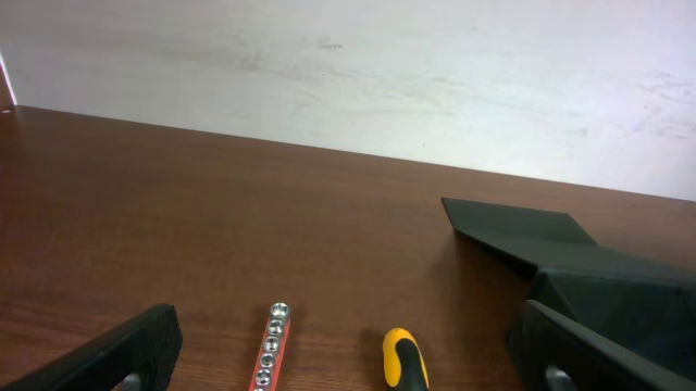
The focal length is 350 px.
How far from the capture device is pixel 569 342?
0.072m

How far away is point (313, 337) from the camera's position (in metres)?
0.286

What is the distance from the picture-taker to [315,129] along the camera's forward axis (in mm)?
615

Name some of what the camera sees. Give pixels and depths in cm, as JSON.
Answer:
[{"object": "pale wall", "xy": [348, 76], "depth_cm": 57.0}, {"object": "rail", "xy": [270, 348], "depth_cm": 24.7}]

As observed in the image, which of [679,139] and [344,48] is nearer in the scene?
[344,48]

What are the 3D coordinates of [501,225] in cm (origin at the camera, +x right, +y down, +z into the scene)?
(21.0, 4.0, 48.6)

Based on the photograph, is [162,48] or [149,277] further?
[162,48]

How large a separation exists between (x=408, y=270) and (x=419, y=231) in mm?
80

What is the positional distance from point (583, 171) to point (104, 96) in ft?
2.786

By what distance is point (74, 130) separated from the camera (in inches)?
21.09

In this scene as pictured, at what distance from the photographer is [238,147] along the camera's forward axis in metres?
0.579

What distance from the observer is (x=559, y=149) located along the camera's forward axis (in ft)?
2.058

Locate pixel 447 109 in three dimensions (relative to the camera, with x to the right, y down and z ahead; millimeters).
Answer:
(165, -147, 594)

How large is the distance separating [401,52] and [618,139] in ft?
1.367

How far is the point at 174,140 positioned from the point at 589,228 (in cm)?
65.3

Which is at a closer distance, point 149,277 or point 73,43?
point 149,277

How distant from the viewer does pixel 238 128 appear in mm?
612

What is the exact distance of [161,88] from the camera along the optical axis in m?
0.574
